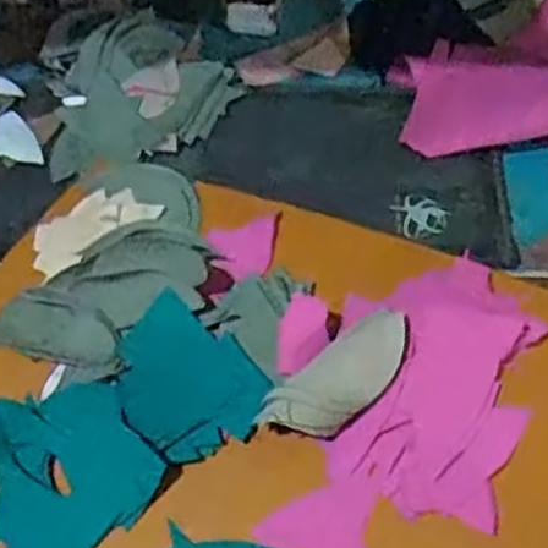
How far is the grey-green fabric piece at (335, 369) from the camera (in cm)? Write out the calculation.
Edge pixels: (275, 429), (403, 314)
Actual size ~ 11.6 cm
Apparent size = sqrt((403 - 275)**2 + (429 - 314)**2) = 172 px
Focal length ~ 890 px
Distance = focal length * actual size / apparent size = 890 * 11.6 / 172 = 60.0 cm
